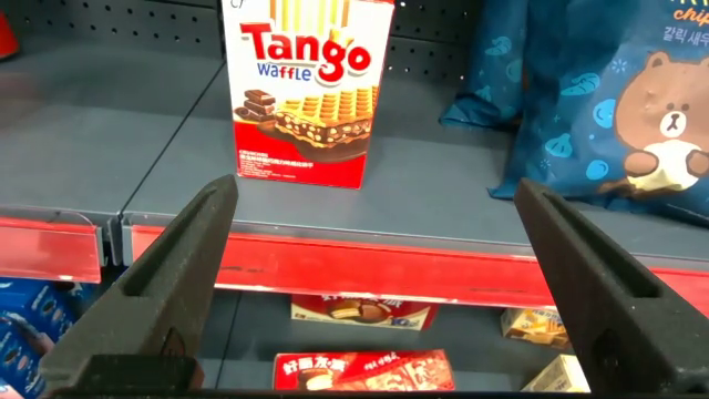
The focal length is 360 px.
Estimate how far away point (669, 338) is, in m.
0.067
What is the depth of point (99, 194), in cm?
25.0
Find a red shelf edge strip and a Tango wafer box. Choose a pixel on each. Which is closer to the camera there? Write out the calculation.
Red shelf edge strip: pixel (331, 272), depth ≈ 25.6 cm
Tango wafer box: pixel (308, 90), depth ≈ 23.2 cm
Comparison: 23.2 < 25.6
Answer: Tango wafer box
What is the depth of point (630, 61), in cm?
25.1
